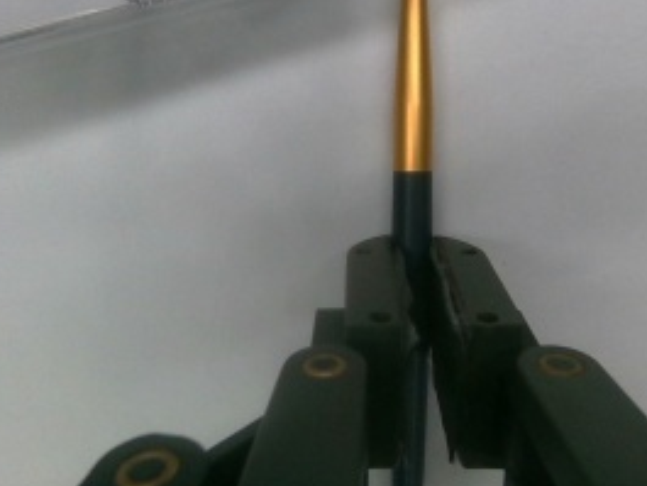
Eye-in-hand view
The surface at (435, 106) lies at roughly 4.1 in from the camera.
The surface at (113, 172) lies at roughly 4.2 in from the camera.
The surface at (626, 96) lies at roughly 4.0 in from the camera.
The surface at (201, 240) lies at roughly 4.3 in from the camera.
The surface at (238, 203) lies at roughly 4.2 in from the camera.
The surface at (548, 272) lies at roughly 4.2 in from the camera.
